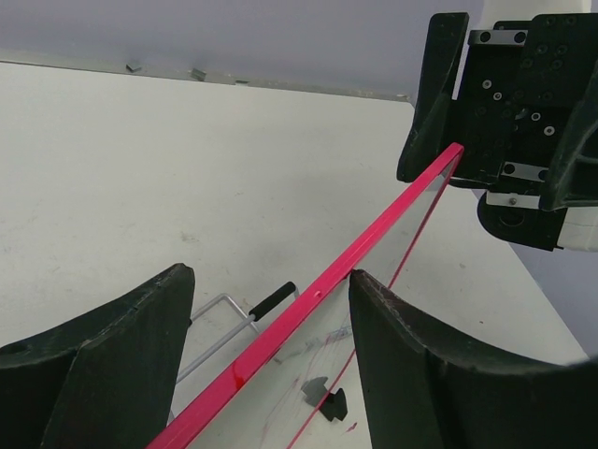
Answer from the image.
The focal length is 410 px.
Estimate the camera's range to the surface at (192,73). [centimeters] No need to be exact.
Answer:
It's roughly 63 centimeters from the lens.
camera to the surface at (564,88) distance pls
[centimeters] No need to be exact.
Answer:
23 centimeters or so.
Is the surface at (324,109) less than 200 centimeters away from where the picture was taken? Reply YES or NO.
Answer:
YES.
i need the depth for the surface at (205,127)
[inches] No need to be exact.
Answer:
Depth: 22 inches.
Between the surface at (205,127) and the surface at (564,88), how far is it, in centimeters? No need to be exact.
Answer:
Approximately 43 centimeters.
